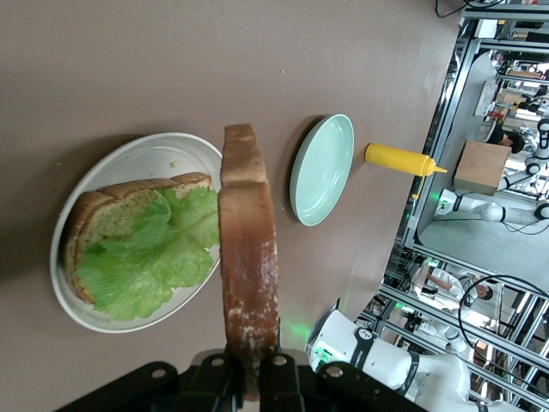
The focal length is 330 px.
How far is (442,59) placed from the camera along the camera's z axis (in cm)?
117.1

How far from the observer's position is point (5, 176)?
0.739 ft

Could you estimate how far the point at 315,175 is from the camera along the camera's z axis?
0.60 meters

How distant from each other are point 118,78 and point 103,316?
0.695ft

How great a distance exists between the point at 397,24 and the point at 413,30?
13.8cm

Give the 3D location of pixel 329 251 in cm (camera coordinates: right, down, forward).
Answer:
(13.7, 11.4, 82.9)

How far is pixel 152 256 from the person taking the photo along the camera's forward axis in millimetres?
305

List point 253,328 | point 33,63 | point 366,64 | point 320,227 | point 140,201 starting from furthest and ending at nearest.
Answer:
point 320,227 → point 366,64 → point 140,201 → point 33,63 → point 253,328

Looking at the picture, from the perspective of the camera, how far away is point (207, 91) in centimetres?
34.6

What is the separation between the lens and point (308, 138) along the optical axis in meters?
0.52

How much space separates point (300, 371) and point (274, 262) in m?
0.04

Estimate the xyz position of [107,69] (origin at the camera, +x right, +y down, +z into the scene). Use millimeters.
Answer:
(-129, -106, 257)

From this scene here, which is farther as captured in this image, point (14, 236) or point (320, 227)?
point (320, 227)

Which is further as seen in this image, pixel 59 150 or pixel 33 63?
pixel 59 150

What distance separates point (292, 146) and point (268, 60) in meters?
0.14

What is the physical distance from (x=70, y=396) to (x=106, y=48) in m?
0.32

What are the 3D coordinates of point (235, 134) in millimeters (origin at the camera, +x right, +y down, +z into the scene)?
(-19, -35, 163)

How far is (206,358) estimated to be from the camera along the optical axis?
4.73 inches

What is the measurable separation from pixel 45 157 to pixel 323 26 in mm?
405

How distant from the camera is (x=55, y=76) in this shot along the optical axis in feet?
0.76

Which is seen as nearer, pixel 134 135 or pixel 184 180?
pixel 134 135

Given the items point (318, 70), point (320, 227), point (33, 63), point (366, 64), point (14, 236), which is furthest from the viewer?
point (320, 227)

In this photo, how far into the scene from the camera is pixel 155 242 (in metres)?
0.30
